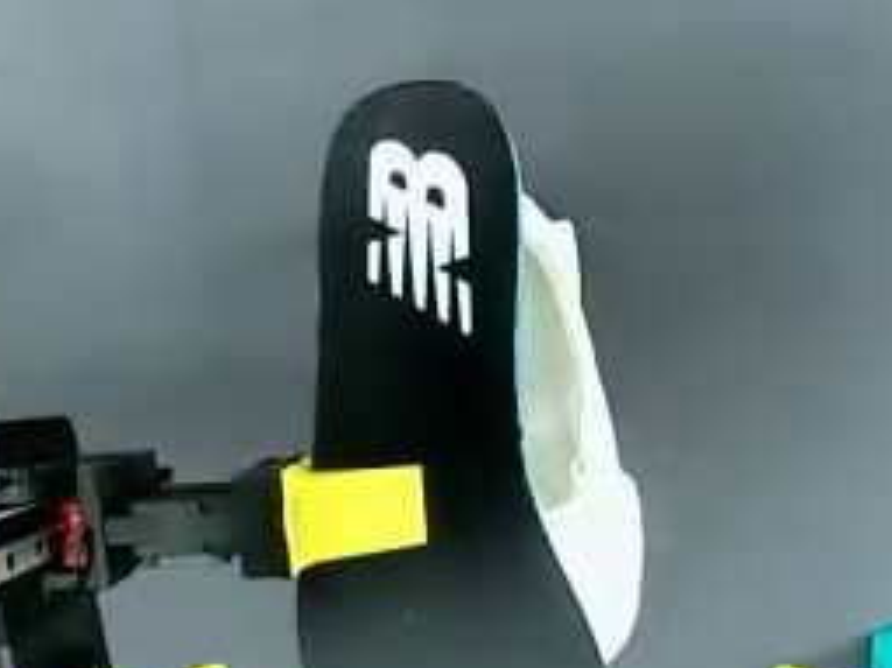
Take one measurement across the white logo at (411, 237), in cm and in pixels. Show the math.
True size ~ 2.7 cm
Edges: (372, 237), (466, 237)
Size in the image = 466 - 372 = 94 px
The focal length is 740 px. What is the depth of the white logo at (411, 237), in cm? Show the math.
Distance = focal length * true size / size in the image = 740 * 2.7 / 94 = 21.3 cm
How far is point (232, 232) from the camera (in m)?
0.470
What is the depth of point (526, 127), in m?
0.456
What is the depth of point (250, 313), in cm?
47.4
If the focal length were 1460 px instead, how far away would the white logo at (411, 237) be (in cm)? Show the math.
Distance = focal length * true size / size in the image = 1460 * 2.7 / 94 = 41.9 cm
